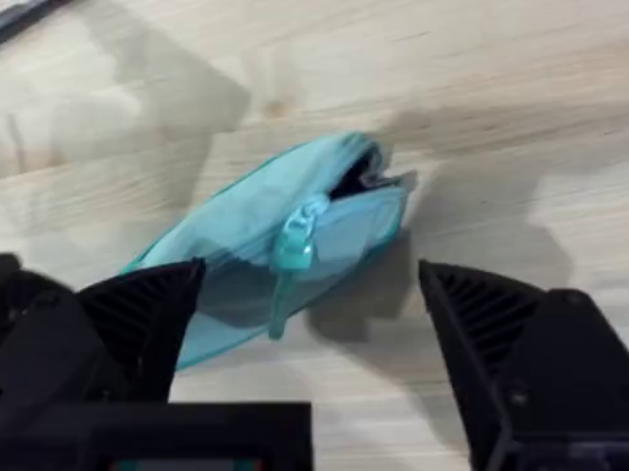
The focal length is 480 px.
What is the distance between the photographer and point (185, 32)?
31.6 cm

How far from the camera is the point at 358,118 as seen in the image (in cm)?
29.8

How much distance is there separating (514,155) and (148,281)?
219 mm

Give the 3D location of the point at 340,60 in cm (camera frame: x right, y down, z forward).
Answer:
(1.6, -10.9, 29.6)

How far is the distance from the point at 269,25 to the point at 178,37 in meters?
0.06

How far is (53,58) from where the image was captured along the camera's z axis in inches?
13.36

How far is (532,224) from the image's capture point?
0.930 ft

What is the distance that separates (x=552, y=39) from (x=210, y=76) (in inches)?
8.17

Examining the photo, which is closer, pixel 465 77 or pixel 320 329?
pixel 465 77

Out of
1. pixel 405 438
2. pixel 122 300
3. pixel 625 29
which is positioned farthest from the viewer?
pixel 405 438

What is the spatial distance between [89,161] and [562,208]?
0.31 meters

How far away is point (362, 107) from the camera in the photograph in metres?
0.30

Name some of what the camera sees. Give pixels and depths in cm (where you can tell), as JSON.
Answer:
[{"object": "slim black pen", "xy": [20, 21], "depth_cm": 33.7}, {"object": "soft teal cloth bag", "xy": [274, 255]}]

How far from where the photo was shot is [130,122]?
33.2 cm

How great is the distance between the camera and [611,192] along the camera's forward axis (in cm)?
27.2

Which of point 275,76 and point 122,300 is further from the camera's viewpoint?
point 275,76

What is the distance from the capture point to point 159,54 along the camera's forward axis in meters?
0.32

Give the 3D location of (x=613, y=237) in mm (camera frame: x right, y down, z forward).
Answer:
(170, 1, 275)
